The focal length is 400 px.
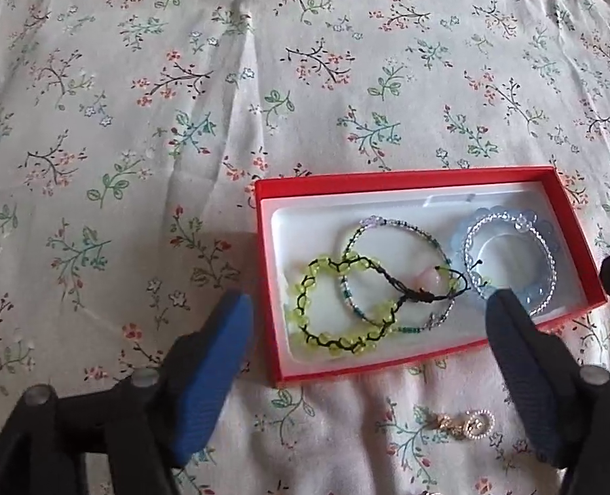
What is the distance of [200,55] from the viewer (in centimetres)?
27.5

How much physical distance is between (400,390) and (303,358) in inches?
2.86

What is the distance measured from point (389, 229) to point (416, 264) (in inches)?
0.90

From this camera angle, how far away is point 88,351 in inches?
7.60

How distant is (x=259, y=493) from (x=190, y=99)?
24.9 cm

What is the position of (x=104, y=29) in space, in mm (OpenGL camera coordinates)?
(-183, 179, -281)

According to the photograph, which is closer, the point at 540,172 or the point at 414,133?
the point at 540,172

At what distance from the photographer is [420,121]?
0.281 meters

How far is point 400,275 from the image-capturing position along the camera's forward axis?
19.7 centimetres

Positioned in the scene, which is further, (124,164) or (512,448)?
(124,164)

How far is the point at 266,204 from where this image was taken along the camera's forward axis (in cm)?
19.6

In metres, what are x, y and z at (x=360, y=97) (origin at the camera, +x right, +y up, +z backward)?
(0.040, 0.111, -0.282)

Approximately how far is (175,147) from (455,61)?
24.0 cm

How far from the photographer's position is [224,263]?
0.738ft

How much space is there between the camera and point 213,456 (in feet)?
0.606

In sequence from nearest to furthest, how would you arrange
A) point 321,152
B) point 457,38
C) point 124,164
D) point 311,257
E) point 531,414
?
point 531,414
point 311,257
point 124,164
point 321,152
point 457,38

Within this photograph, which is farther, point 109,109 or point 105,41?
point 105,41

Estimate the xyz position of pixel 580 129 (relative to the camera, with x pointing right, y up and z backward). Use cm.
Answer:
(25.5, 10.5, -29.9)

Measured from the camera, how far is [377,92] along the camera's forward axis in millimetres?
286

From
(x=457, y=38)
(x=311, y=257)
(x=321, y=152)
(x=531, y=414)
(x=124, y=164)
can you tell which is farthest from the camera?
(x=457, y=38)

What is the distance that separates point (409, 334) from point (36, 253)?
8.67 inches

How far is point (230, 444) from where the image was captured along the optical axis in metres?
0.189

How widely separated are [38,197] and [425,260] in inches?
9.58
